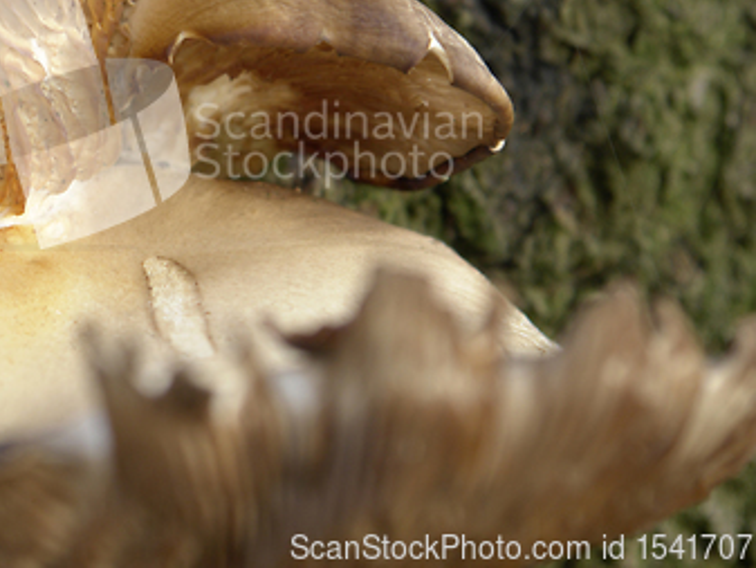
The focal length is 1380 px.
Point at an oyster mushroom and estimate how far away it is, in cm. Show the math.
Pixel: (321, 63)
Edges: (142, 1), (505, 135)
Span in pixels = √((505 - 142)² + (135 - 1)²) = 387 px
Physical span ≈ 4.3 cm
Distance from the camera = focal length × physical span / span in pixels = 1380 × 4.3 / 387 = 15.3 cm
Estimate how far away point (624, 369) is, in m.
0.10
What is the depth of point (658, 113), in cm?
22.0
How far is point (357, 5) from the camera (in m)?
0.14
